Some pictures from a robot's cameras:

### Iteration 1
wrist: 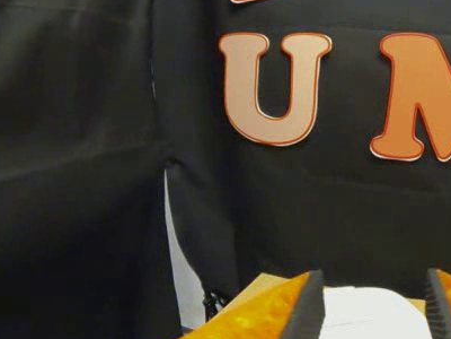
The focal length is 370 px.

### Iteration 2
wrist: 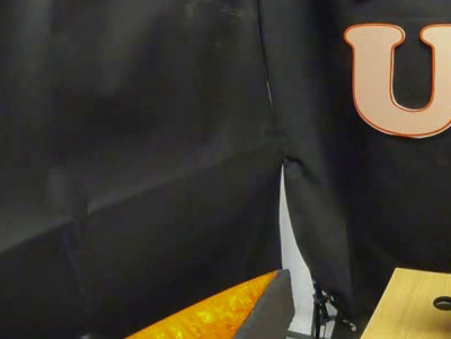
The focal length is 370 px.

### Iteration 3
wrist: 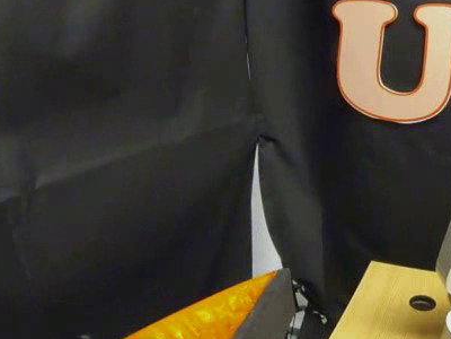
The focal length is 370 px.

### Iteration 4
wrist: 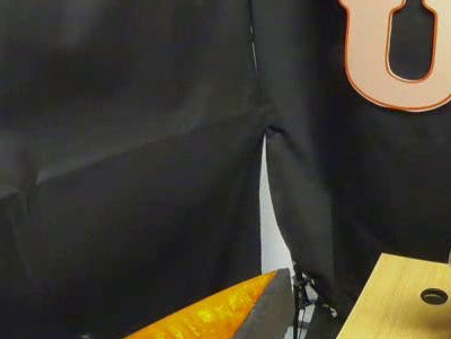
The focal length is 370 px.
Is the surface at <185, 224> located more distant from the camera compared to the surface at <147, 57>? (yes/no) Yes
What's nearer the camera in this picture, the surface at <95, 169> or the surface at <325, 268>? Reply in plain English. The closer one is the surface at <95, 169>.
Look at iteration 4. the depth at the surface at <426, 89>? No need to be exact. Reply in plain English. It's 64 cm away.
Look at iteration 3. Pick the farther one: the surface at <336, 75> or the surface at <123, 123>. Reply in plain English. That's the surface at <336, 75>.
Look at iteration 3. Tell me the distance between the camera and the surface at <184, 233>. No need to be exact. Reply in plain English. Somewhere near 75 cm.
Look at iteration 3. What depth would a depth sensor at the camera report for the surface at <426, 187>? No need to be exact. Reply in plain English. 72 cm.
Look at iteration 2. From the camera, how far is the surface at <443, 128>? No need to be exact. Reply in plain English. About 70 cm from the camera.
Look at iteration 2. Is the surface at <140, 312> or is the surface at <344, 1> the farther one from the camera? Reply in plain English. The surface at <344, 1> is the more distant one.
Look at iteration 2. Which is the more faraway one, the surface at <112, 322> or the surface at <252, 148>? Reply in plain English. The surface at <252, 148> is deeper.
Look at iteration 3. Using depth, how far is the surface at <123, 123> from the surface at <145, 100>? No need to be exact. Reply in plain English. Best guess: 7 cm.
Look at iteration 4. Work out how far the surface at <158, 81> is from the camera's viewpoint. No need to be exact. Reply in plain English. Its depth is about 64 cm.
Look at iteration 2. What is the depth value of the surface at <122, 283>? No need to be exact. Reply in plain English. Roughly 60 cm from the viewpoint.
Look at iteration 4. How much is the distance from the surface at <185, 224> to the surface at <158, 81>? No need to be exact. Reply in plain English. Roughly 31 cm.
